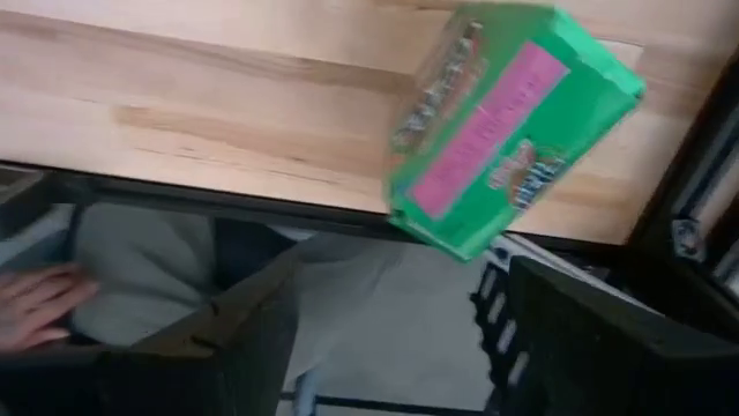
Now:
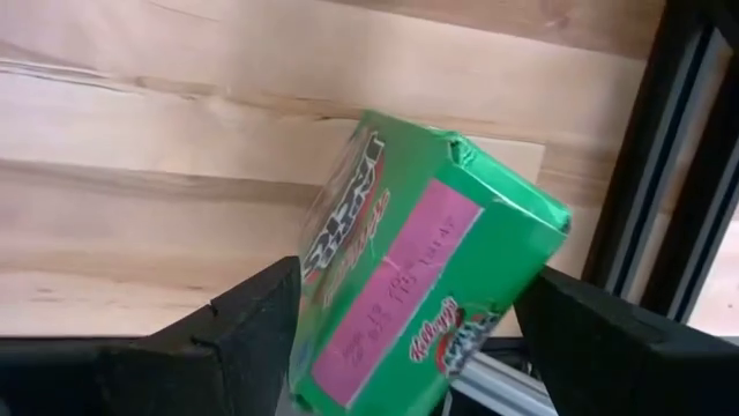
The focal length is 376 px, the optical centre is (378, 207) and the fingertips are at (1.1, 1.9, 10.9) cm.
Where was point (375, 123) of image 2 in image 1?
[471, 10]
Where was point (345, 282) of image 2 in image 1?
[442, 131]
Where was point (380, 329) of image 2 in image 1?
[468, 161]
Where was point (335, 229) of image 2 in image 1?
[430, 100]
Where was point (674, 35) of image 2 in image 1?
out of view
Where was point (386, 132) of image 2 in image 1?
[483, 16]
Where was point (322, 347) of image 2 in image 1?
[418, 177]
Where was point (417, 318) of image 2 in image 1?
[499, 153]
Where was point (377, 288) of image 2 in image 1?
[469, 129]
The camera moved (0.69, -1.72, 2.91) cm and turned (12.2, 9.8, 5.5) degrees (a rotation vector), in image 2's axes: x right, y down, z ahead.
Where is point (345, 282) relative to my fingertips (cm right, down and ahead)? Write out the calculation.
In image 1: (442, 131)
Lens distortion: small
With the camera's turn undone = (442, 131) rotated by (-12.2, -9.8, -5.5) degrees = (373, 210)
Disparity in y = 210 - 282 = -72 px
Pixels from centre = 210 - 207 = 3 px
Depth = (focal length * move down - pixels from centre * move ahead) / disparity = (376 * (-1.72) - 3 * 2.91) / (-72) = (-646.72 - 8.73) / (-72) = -655.45 / (-72) = 9.1 cm
Right of the camera = (x - centre x) * depth / focal length = (345 - 378) * 9.1 / 376 = -0.8 cm
Down from the camera = (y - centre y) * depth / focal length = (282 - 207) * 9.1 / 376 = 1.8 cm
Offset = (right, down, depth) - fingertips = (-0.8, 1.8, 9.1) - (1.1, 1.9, 10.9) = (-1.9, -0.1, -1.8) cm
Between the fingers? yes
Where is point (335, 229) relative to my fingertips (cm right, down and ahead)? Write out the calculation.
In image 1: (430, 100)
Lens distortion: small
With the camera's turn undone = (430, 100) rotated by (-12.2, -9.8, -5.5) degrees = (358, 182)
Disparity in y = 182 - 229 = -47 px
Pixels from centre = 182 - 207 = -25 px
Depth = (focal length * move down - pixels from centre * move ahead) / disparity = (376 * (-1.72) - (-25) * 2.91) / (-47) = (-646.72 - (-72.75)) / (-47) = -573.97 / (-47) = 12.2 cm
Right of the camera = (x - centre x) * depth / focal length = (335 - 378) * 12.2 / 376 = -1.4 cm
Down from the camera = (y - centre y) * depth / focal length = (229 - 207) * 12.2 / 376 = 0.7 cm
Offset = (right, down, depth) - fingertips = (-1.4, 0.7, 12.2) - (1.1, 1.9, 10.9) = (-2.5, -1.2, 1.3) cm
Between the fingers? no
